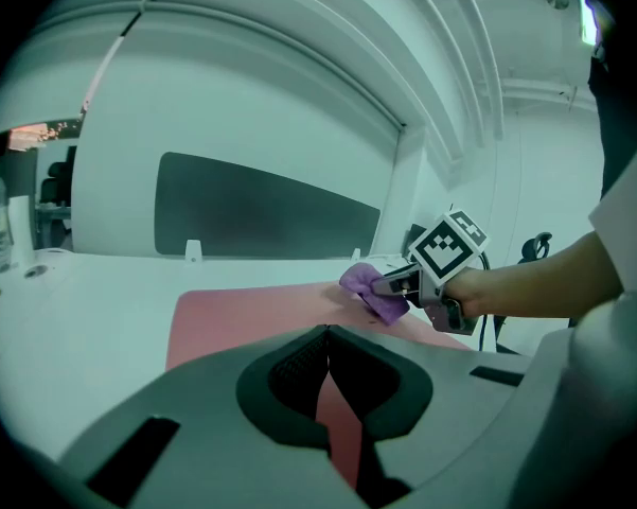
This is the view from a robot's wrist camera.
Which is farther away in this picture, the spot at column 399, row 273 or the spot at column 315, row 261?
The farther one is the spot at column 315, row 261.
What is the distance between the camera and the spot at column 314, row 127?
Its depth is about 0.651 m.
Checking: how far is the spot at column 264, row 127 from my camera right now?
About 0.540 m.
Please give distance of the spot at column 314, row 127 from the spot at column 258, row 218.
Somewhere around 0.592 m.
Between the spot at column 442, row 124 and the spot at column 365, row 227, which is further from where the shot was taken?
Farther: the spot at column 442, row 124
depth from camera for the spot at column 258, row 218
0.408 m from the camera.
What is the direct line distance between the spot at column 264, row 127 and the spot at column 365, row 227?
Looks like 0.609 m.
